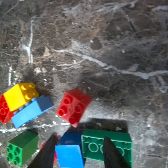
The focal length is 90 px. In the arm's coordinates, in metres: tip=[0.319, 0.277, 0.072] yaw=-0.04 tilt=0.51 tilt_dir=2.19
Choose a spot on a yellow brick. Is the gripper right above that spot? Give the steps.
Yellow brick: at (18, 96)
Spot straight below the gripper: (90, 117)
Gap right in the image ≈ -0.111 m
Gap up in the image ≈ 0.032 m
Image right, in the arm's axes = (cos(yaw), sin(yaw)) = (cos(-0.04), sin(-0.04)) = (0.999, -0.040)
Image up, in the arm's axes = (-sin(yaw), cos(yaw)) = (0.040, 0.999)
Move = gap right × image right + gap up × image up = -0.111 × (0.999, -0.040) + 0.032 × (0.040, 0.999) = (-0.110, 0.036) m
Target = tip + move = (0.319, 0.277) + (-0.110, 0.036) = (0.209, 0.313) m
Distance to move = √((-0.110)² + 0.036²) = 0.116 m
Lined up (within 0.02 m)? 0.116 ≥ 0.02, so no
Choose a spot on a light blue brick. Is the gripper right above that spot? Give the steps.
Light blue brick: at (32, 112)
Spot straight below the gripper: (90, 117)
Gap right in the image ≈ -0.083 m
Gap up in the image ≈ 0.010 m
Image right, in the arm's axes = (cos(yaw), sin(yaw)) = (cos(-0.04), sin(-0.04)) = (0.999, -0.040)
Image up, in the arm's axes = (-sin(yaw), cos(yaw)) = (0.040, 0.999)
Move = gap right × image right + gap up × image up = -0.083 × (0.999, -0.040) + 0.010 × (0.040, 0.999) = (-0.083, 0.013) m
Target = tip + move = (0.319, 0.277) + (-0.083, 0.013) = (0.236, 0.290) m
Distance to move = √((-0.083)² + 0.013²) = 0.084 m
Lined up (within 0.02 m)? 0.084 ≥ 0.02, so no
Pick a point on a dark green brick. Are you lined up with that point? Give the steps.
Dark green brick: at (124, 146)
Spot straight below the gripper: (90, 117)
Gap right in the image ≈ 0.047 m
Gap up in the image ≈ -0.021 m
Image right, in the arm's axes = (cos(yaw), sin(yaw)) = (cos(-0.04), sin(-0.04)) = (0.999, -0.040)
Image up, in the arm's axes = (-sin(yaw), cos(yaw)) = (0.040, 0.999)
Move = gap right × image right + gap up × image up = 0.047 × (0.999, -0.040) + (-0.021) × (0.040, 0.999) = (0.046, -0.023) m
Target = tip + move = (0.319, 0.277) + (0.046, -0.023) = (0.365, 0.254) m
Distance to move = √(0.046² + (-0.023)²) = 0.051 m
Lined up (within 0.02 m)? 0.051 ≥ 0.02, so no
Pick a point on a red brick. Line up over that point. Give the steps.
Red brick: at (2, 112)
Spot straight below the gripper: (90, 117)
Gap right in the image ≈ -0.171 m
Gap up in the image ≈ -0.004 m
Image right, in the arm's axes = (cos(yaw), sin(yaw)) = (cos(-0.04), sin(-0.04)) = (0.999, -0.040)
Image up, in the arm's axes = (-sin(yaw), cos(yaw)) = (0.040, 0.999)
Move = gap right × image right + gap up × image up = -0.171 × (0.999, -0.040) + (-0.004) × (0.040, 0.999) = (-0.171, 0.003) m
Target = tip + move = (0.319, 0.277) + (-0.171, 0.003) = (0.148, 0.280) m
Distance to move = √((-0.171)² + 0.003²) = 0.171 m
Lined up to begin with (within 0.02 m)? 0.171 ≥ 0.02, so no
